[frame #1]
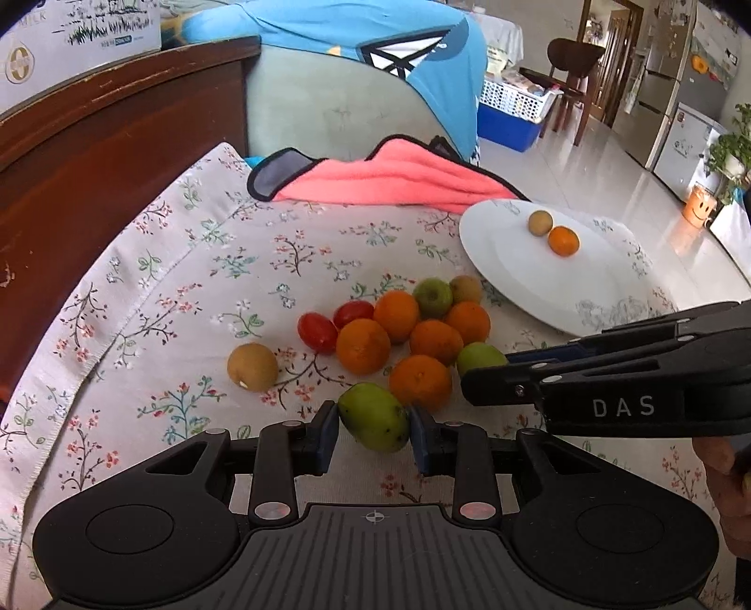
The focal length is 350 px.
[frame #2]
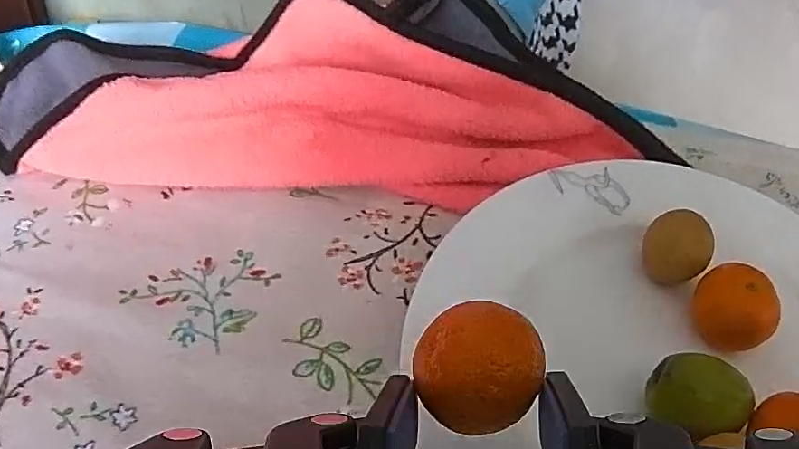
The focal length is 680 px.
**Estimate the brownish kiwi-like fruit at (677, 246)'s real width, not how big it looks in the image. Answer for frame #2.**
0.030 meters

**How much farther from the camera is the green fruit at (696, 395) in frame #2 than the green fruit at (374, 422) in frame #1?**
0.054 meters

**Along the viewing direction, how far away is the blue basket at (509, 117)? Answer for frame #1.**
1.446 meters

